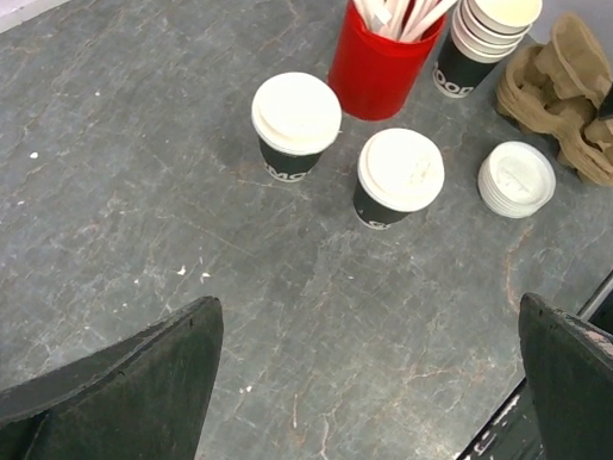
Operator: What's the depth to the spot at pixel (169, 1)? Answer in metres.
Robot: 0.682 m
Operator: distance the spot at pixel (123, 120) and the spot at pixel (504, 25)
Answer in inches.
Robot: 17.3 in
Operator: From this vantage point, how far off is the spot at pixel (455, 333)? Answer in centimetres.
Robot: 58.3 cm
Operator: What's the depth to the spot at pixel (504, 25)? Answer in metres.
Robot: 0.537 m
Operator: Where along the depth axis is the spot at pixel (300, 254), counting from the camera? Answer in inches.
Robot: 23.4 in
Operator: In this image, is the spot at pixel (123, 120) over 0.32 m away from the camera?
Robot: yep
